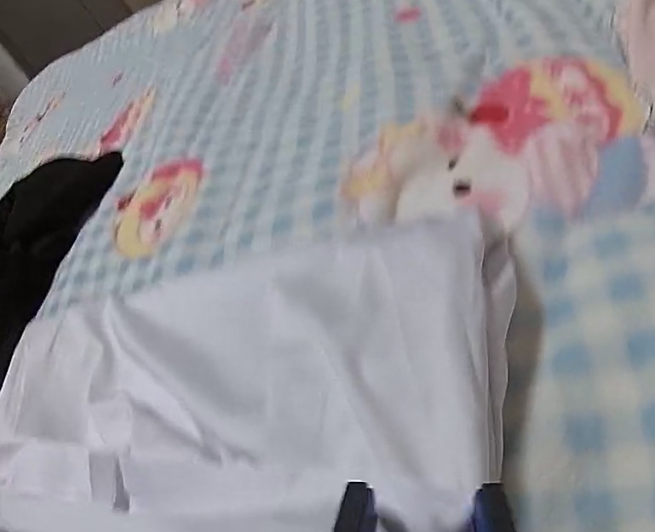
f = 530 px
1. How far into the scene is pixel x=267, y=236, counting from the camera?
Close to 34.5 cm.
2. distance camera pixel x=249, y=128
Maybe 49.8 cm.
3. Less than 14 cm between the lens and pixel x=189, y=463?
no
